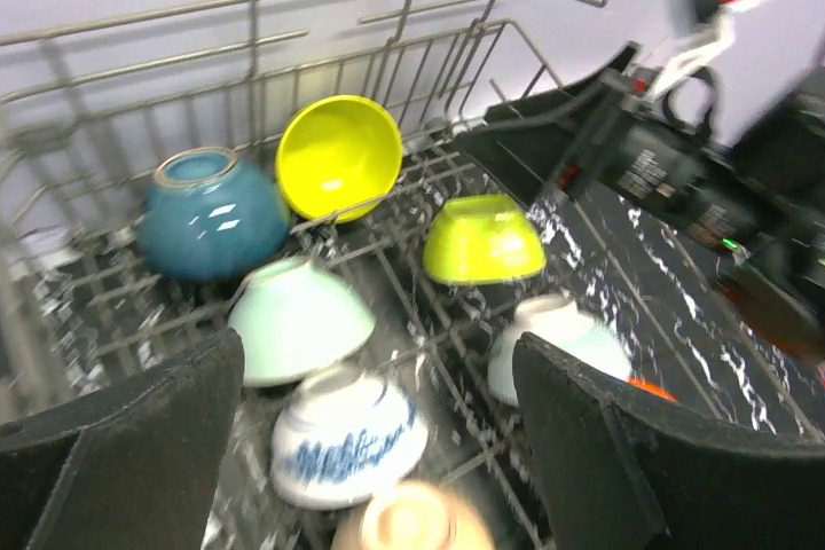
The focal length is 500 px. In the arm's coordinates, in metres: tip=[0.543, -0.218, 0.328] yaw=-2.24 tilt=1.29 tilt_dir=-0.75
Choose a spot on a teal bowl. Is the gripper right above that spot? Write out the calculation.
Teal bowl: pixel (303, 321)
Spot straight below the gripper: (299, 421)
Offset right in the image ≈ -0.003 m
Offset up in the image ≈ 0.067 m
Image right, in the arm's axes = (cos(yaw), sin(yaw)) = (cos(-2.24), sin(-2.24)) = (-0.620, -0.784)
Image up, in the arm's axes = (-sin(yaw), cos(yaw)) = (0.784, -0.620)
Move = offset right × image right + offset up × image up = -0.003 × (-0.620, -0.784) + 0.067 × (0.784, -0.620) = (0.054, -0.039) m
Target = tip + move = (0.543, -0.218) + (0.054, -0.039) = (0.597, -0.257) m
Length of the move = √(0.054² + (-0.039)²) = 0.067 m
Lined up (within 0.02 m)? 0.067 ≥ 0.02, so no
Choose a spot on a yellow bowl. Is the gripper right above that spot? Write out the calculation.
Yellow bowl: pixel (340, 149)
Spot straight below the gripper: (299, 421)
Offset right in the image ≈ 0.025 m
Offset up in the image ≈ 0.255 m
Image right, in the arm's axes = (cos(yaw), sin(yaw)) = (cos(-2.24), sin(-2.24)) = (-0.620, -0.784)
Image up, in the arm's axes = (-sin(yaw), cos(yaw)) = (0.784, -0.620)
Move = offset right × image right + offset up × image up = 0.025 × (-0.620, -0.784) + 0.255 × (0.784, -0.620) = (0.184, -0.178) m
Target = tip + move = (0.543, -0.218) + (0.184, -0.178) = (0.727, -0.396) m
Length of the move = √(0.184² + (-0.178)²) = 0.256 m
Lined up (within 0.02 m)? 0.256 ≥ 0.02, so no
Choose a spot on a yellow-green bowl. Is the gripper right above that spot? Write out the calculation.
Yellow-green bowl: pixel (485, 249)
Spot straight below the gripper: (299, 421)
Offset right in the image ≈ 0.136 m
Offset up in the image ≈ 0.136 m
Image right, in the arm's axes = (cos(yaw), sin(yaw)) = (cos(-2.24), sin(-2.24)) = (-0.620, -0.784)
Image up, in the arm's axes = (-sin(yaw), cos(yaw)) = (0.784, -0.620)
Move = offset right × image right + offset up × image up = 0.136 × (-0.620, -0.784) + 0.136 × (0.784, -0.620) = (0.022, -0.191) m
Target = tip + move = (0.543, -0.218) + (0.022, -0.191) = (0.565, -0.409) m
Length of the move = √(0.022² + (-0.191)²) = 0.192 m
Lined up (within 0.02 m)? 0.192 ≥ 0.02, so no
